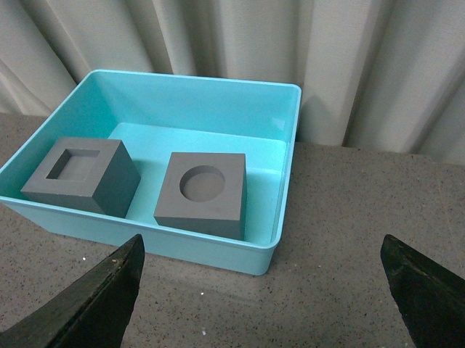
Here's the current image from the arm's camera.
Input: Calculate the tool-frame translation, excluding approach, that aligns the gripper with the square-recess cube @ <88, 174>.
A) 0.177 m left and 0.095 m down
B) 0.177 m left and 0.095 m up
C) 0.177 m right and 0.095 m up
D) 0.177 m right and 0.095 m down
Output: A)
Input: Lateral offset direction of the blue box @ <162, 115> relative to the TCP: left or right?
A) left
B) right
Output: A)
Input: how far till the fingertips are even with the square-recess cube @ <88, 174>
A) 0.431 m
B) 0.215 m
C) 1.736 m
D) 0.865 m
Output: B)
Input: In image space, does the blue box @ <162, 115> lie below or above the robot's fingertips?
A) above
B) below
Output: A)
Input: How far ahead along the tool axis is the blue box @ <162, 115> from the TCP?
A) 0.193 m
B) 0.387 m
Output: B)
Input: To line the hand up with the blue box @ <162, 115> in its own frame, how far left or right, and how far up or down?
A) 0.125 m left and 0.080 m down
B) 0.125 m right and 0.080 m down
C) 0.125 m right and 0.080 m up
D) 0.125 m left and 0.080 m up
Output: A)
